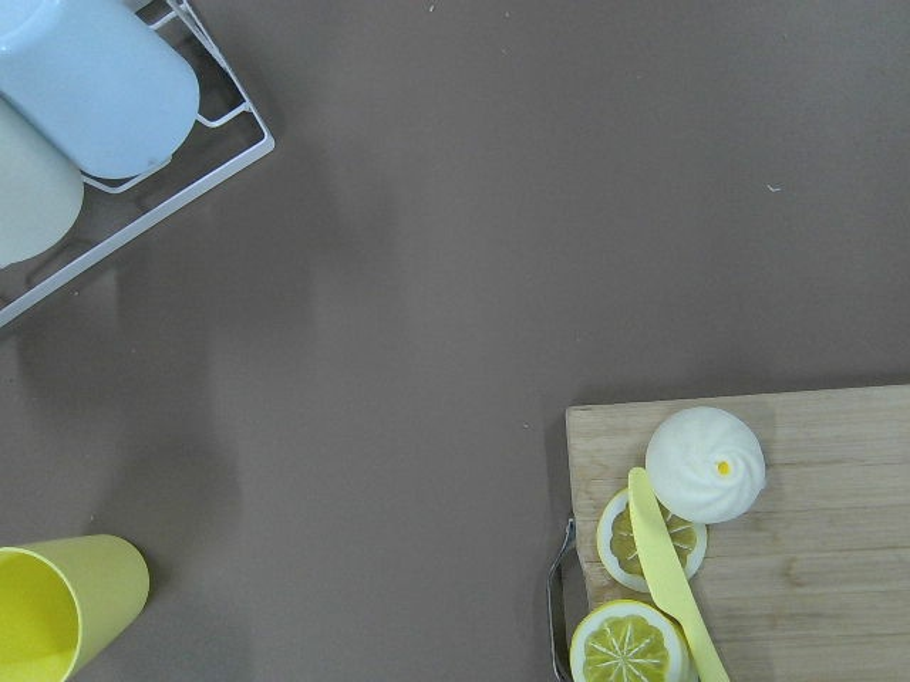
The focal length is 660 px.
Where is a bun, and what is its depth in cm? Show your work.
Pixel: (705, 463)
Edge pixels: (680, 413), (733, 519)
Size in the image = √((733 - 680)² + (519 - 413)²) = 119 px
Actual size ≈ 5.8 cm
Distance from the camera = focal length × actual size / size in the image = 660 × 5.8 / 119 = 32.2 cm
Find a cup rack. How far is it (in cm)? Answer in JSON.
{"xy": [185, 193], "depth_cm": 40.5}
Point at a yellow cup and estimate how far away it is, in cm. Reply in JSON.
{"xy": [57, 610], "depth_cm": 37.5}
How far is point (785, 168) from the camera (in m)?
0.386
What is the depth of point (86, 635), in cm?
31.4
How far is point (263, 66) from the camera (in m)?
0.413
